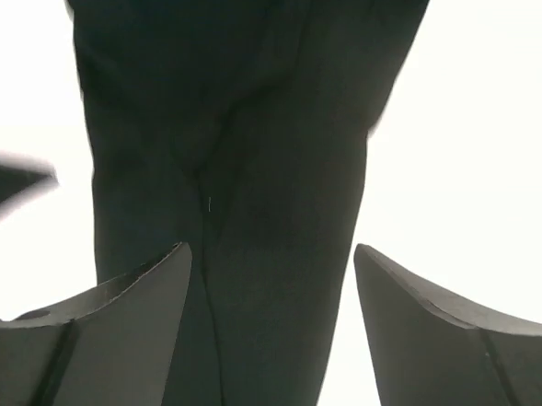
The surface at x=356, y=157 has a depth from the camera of three hundred thirty-seven millimetres.
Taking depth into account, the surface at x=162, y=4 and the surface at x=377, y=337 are three hundred twenty-five millimetres apart.
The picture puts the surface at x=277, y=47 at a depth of three hundred nineteen millimetres.
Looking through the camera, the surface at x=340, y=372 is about three hundred sixty millimetres away.
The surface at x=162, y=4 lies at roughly three hundred sixteen millimetres from the camera.
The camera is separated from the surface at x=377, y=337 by one hundred sixteen millimetres.
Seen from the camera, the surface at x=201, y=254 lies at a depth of three hundred forty-four millimetres.
